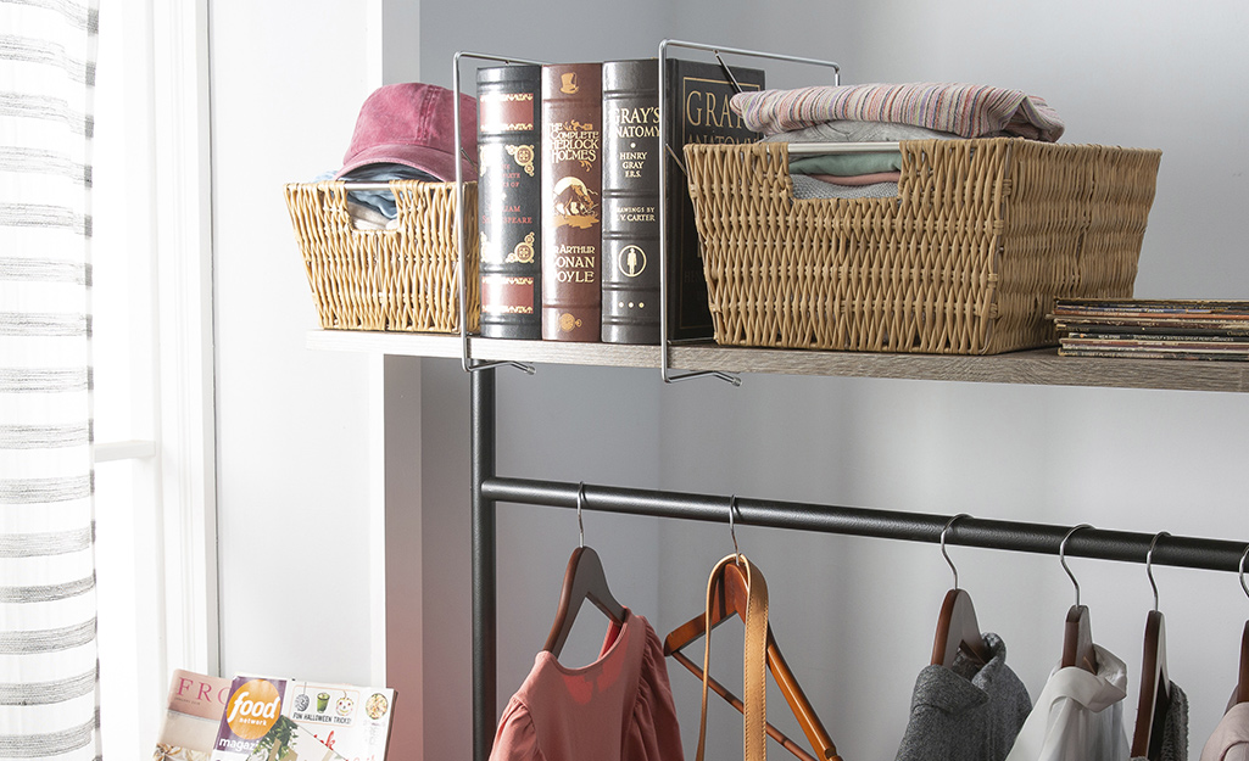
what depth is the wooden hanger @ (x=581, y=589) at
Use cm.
Roughly 160.2 centimeters.

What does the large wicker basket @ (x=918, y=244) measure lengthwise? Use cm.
Roughly 34.8 centimeters.

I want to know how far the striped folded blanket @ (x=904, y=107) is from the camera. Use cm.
Roughly 132.2 centimeters.

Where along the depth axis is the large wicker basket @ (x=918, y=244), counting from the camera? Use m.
Roughly 1.339 meters.

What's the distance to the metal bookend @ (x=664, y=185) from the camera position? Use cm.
Roughly 142.2 centimeters.

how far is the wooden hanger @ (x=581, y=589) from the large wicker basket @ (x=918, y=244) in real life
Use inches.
Roughly 19.0 inches.

